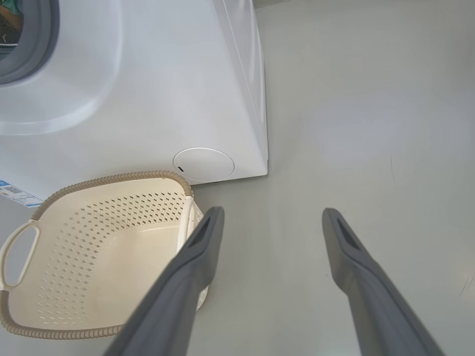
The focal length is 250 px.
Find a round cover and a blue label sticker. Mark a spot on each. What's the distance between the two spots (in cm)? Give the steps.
Round cover: pixel (203, 164), depth: about 42.1 cm
Blue label sticker: pixel (7, 191), depth: about 47.3 cm
Difference in the image plane: about 40.9 cm
Depth difference = 47.3 - 42.1 = 5.2 cm
Total distance = sqrt(difference in the image plane^2 + depth difference^2) = sqrt(40.9^2 + 5.2^2) = 41.2 cm
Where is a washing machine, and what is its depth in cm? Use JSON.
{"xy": [170, 93], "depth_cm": 29.7}
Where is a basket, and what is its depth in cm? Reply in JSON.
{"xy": [109, 182], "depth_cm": 38.1}
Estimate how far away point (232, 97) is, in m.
0.304
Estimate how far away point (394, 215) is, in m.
0.386
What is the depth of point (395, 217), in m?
0.384
